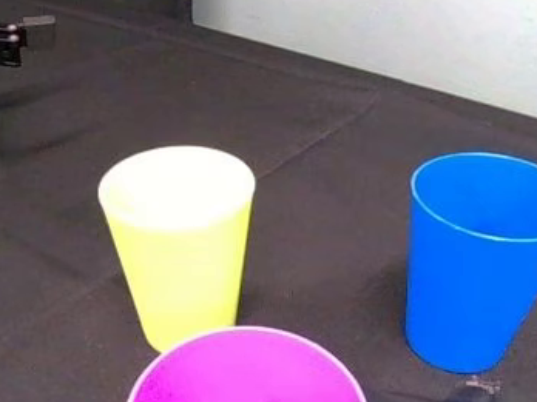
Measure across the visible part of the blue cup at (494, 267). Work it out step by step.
Real size ≈ 9.3 cm
Edge pixels: (491, 366), (499, 154)
Apparent size = √((499 - 491)² + (366 - 154)²) = 212 px
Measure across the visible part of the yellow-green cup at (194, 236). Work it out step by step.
Real size ≈ 5.5 cm
Edge pixels: (121, 261), (248, 219)
Apparent size = √((248 - 121)² + (261 - 219)²) = 134 px
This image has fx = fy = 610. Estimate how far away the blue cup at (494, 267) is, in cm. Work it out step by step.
Depth = focal length × real size / apparent size = 610 × 9.3 / 212 = 26.8 cm
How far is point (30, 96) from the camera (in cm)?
53.0
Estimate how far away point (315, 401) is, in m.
0.19
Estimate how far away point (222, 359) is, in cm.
19.0
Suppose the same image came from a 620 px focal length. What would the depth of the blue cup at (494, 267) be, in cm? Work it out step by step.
Depth = focal length × real size / apparent size = 620 × 9.3 / 212 = 27.2 cm
